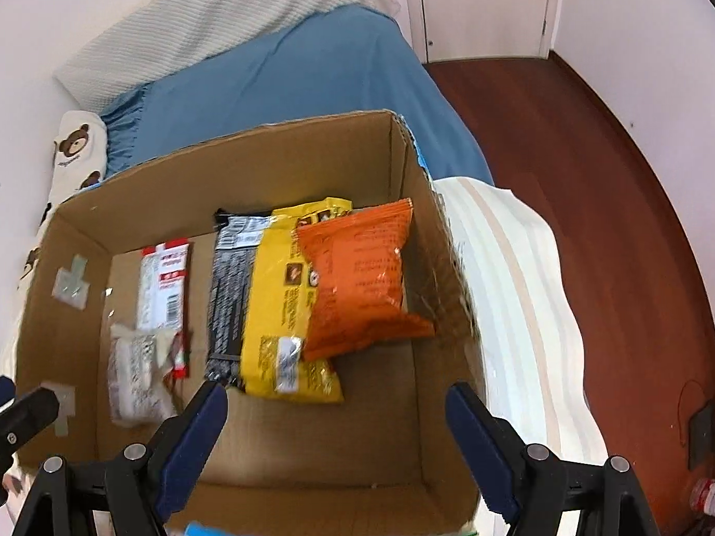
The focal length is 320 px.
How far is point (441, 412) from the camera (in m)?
0.168
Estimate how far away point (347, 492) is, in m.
0.194
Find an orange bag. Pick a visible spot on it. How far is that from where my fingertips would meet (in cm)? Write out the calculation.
Where the fingertips would meet: pixel (333, 388), depth ≈ 12.9 cm
Orange bag: pixel (353, 252), depth ≈ 18.8 cm
Ahead = object depth − fingertip depth = 18.8 − 12.9 = 5.9 cm
Right of the fingertips ≈ 1.2 cm
Down from the fingertips ≈ -6.4 cm
Total distance = √(ahead² + right² + down²) = √(5.9² + 1.2² + (-6.4)²) = 8.8 cm
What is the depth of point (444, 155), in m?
0.617
